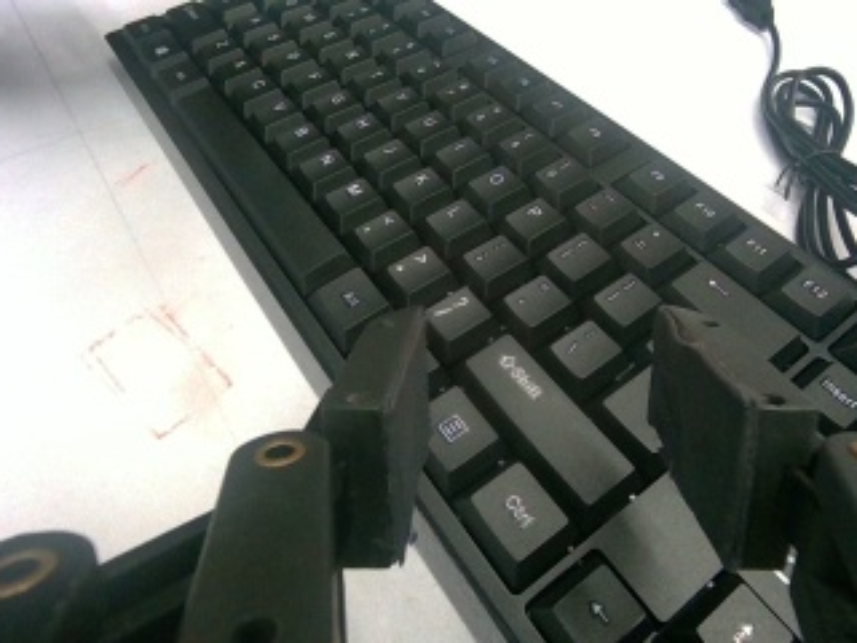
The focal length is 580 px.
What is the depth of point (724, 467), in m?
0.075
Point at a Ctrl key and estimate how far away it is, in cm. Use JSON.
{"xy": [512, 515], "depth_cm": 12.1}
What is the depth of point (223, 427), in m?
0.156
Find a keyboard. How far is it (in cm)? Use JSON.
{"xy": [416, 180], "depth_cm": 18.2}
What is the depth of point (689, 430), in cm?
8.6
